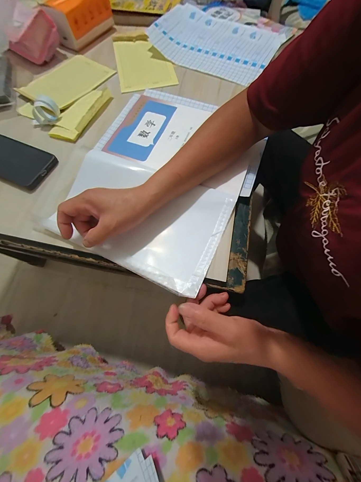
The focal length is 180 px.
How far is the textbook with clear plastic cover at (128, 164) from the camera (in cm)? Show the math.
Edge pixels: (212, 105), (125, 268)
Actual size ≈ 32.5 cm
Size in pixels = √((212 − 125)² + (268 − 105)²) = 185 px
Distance = focal length × actual size ÷ size in pixels = 180 × 32.5 ÷ 185 = 31.6 cm
